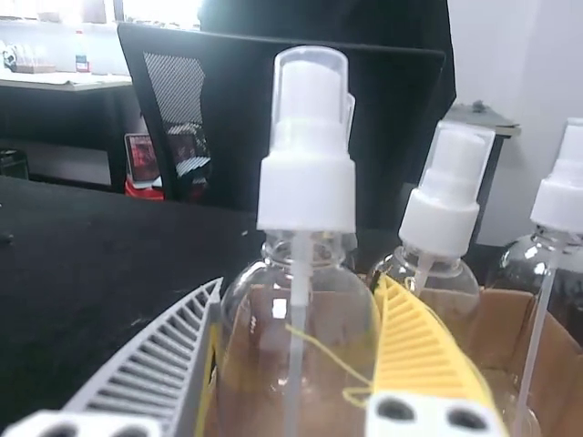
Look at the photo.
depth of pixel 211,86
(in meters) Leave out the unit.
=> 0.614
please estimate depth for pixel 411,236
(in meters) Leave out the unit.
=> 0.142
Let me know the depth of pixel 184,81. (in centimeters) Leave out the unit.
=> 63.1
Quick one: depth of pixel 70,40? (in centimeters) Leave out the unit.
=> 235.3
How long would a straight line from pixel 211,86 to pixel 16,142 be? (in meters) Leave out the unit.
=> 2.386
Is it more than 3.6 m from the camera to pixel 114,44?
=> no
